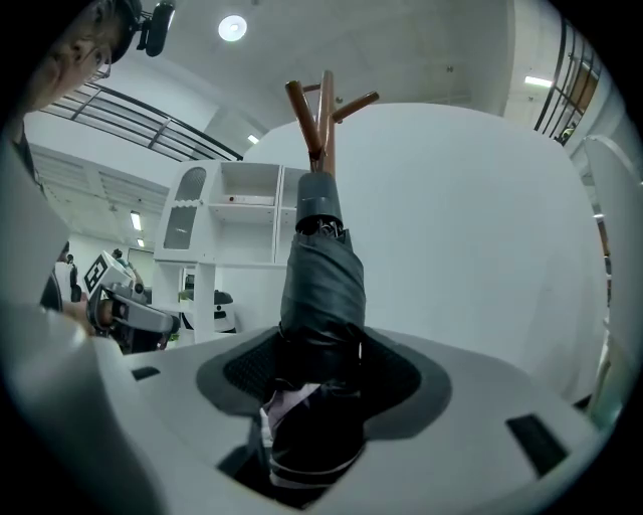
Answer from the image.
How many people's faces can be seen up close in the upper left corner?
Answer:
There is one face in the upper left corner.
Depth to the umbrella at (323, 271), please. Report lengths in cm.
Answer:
10.0
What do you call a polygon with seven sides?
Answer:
A heptagon
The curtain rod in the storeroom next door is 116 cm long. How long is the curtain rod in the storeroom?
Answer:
The curtain rod is 116 cm long.
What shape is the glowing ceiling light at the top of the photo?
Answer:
The ceiling light is round.
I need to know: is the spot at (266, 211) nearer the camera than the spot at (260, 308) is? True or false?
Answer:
true
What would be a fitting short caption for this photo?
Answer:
Folded umbrella by a wooden rack
